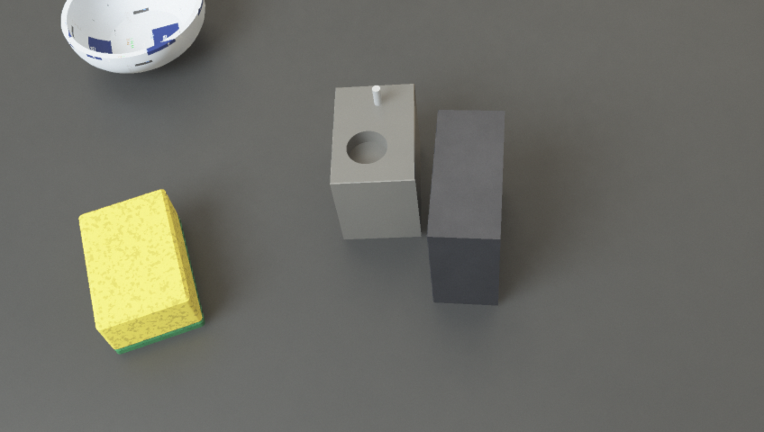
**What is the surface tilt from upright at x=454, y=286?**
0 deg.

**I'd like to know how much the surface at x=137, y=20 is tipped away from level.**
0 deg.

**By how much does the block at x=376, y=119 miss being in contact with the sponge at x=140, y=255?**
9.8 cm.

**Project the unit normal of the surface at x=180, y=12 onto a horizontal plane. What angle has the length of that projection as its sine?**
34 deg.

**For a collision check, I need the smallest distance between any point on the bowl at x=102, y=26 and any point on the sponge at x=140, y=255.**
11.9 cm.

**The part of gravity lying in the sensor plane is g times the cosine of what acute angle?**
56 deg.

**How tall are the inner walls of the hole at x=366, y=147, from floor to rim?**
1.1 cm.

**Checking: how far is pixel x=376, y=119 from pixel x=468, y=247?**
11.0 cm.

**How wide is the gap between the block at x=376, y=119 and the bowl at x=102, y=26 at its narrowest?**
14.3 cm.

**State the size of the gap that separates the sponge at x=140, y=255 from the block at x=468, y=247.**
14.1 cm.

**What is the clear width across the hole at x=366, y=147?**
2.5 cm.

